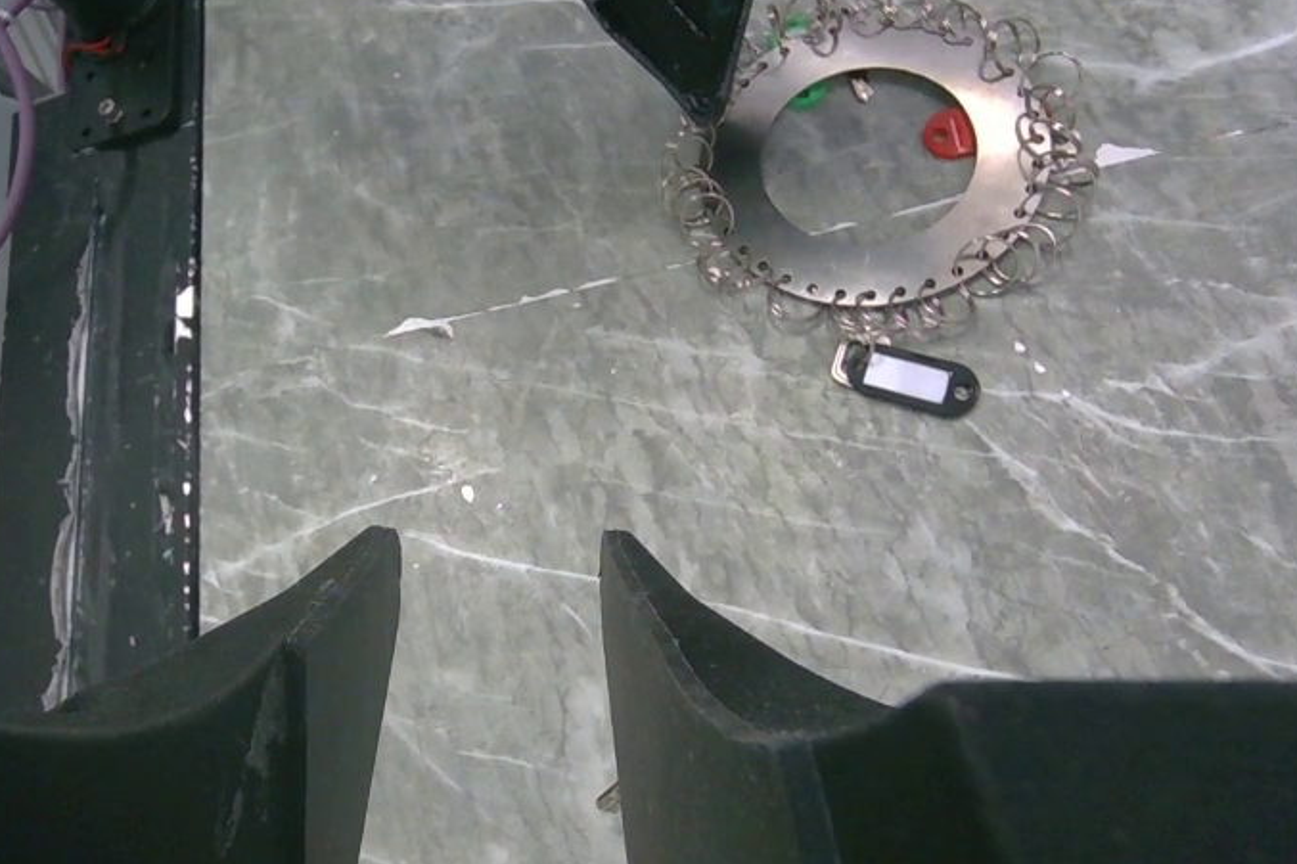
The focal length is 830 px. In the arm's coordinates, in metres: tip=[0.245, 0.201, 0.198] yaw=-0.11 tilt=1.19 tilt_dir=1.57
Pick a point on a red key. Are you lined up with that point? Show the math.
Red key: at (949, 133)
Where the gripper would land if lowered straight down: (637, 639)
Gap right in the image ≈ 0.141 m
Gap up in the image ≈ 0.206 m
Image right, in the arm's axes = (cos(yaw), sin(yaw)) = (cos(-0.11), sin(-0.11)) = (0.994, -0.110)
Image up, in the arm's axes = (-sin(yaw), cos(yaw)) = (0.110, 0.994)
Move = gap right × image right + gap up × image up = 0.141 × (0.994, -0.110) + 0.206 × (0.110, 0.994) = (0.163, 0.189) m
New position = tip + move = (0.245, 0.201) + (0.163, 0.189) = (0.408, 0.390) m
Length of the move = √(0.163² + 0.189²) = 0.250 m
Lined up (within 0.02 m)? 0.250 ≥ 0.02, so no
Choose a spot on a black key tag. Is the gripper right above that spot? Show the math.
Black key tag: at (903, 378)
Where the gripper would land if lowered straight down: (637, 639)
Gap right in the image ≈ 0.109 m
Gap up in the image ≈ 0.097 m
Image right, in the arm's axes = (cos(yaw), sin(yaw)) = (cos(-0.11), sin(-0.11)) = (0.994, -0.110)
Image up, in the arm's axes = (-sin(yaw), cos(yaw)) = (0.110, 0.994)
Move = gap right × image right + gap up × image up = 0.109 × (0.994, -0.110) + 0.097 × (0.110, 0.994) = (0.119, 0.084) m
New position = tip + move = (0.245, 0.201) + (0.119, 0.084) = (0.364, 0.285) m
Length of the move = √(0.119² + 0.084²) = 0.146 m
Lined up (within 0.02 m)? 0.146 ≥ 0.02, so no
